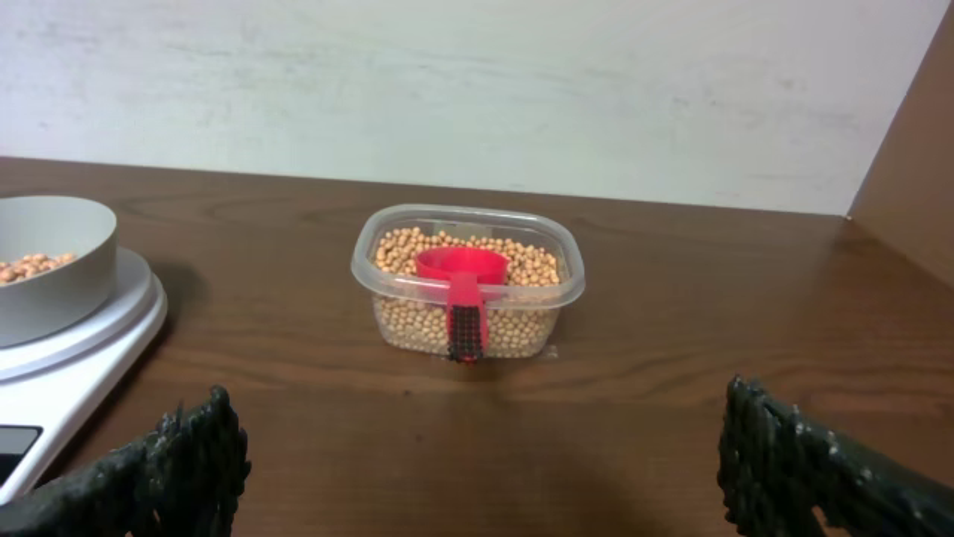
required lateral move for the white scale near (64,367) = left
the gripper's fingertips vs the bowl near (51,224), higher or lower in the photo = lower
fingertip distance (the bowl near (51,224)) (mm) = 376
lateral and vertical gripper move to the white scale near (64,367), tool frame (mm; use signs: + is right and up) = (-241, -101)
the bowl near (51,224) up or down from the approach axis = down
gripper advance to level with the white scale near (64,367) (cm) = 16
